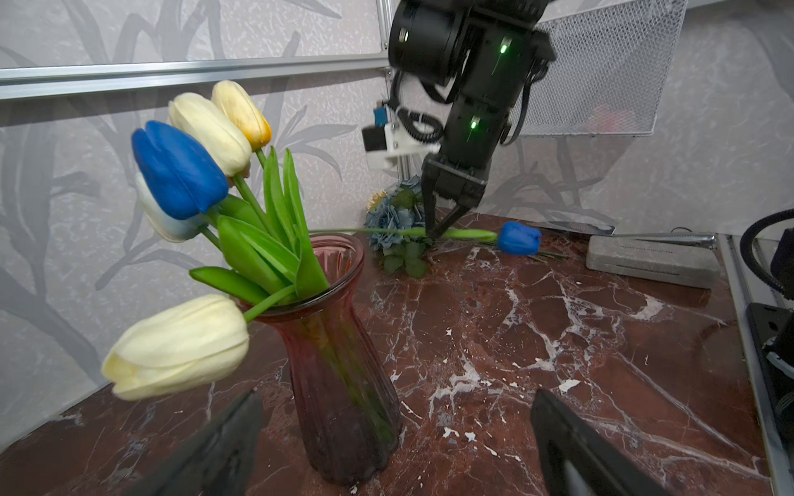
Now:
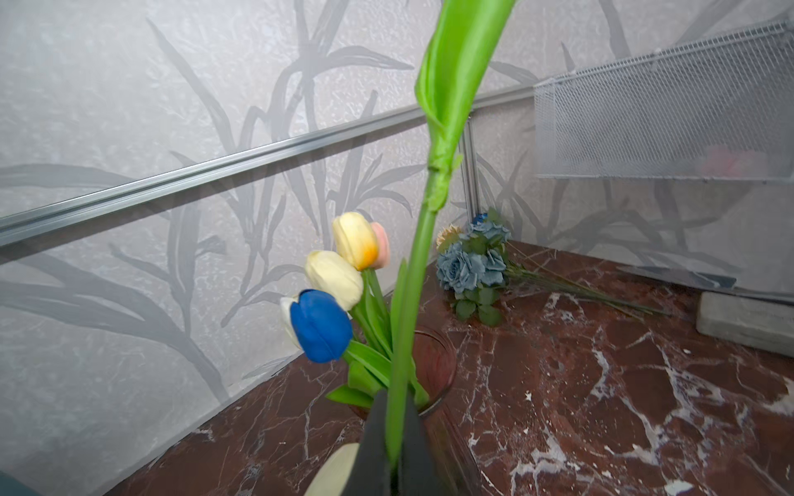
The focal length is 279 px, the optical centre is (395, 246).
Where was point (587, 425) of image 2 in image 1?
[499, 349]
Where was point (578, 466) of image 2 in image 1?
[490, 382]
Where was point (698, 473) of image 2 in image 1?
[584, 371]
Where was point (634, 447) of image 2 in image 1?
[536, 359]
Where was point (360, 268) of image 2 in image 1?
[246, 142]
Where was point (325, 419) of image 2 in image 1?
[234, 381]
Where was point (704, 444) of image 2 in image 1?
[589, 349]
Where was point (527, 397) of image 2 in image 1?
[448, 332]
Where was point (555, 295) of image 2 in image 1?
[475, 249]
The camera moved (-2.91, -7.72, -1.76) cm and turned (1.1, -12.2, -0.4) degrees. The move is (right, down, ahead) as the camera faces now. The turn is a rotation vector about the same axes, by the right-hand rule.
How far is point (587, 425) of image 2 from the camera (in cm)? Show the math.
Same point in image 1: (499, 349)
Lens distortion: small, but non-square pixels can throw off triangulation
Depth by eye ≈ 36.2 cm
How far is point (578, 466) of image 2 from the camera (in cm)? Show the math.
Same point in image 1: (490, 382)
Lens distortion: small, but non-square pixels can throw off triangulation
Depth by eye ≈ 32.8 cm
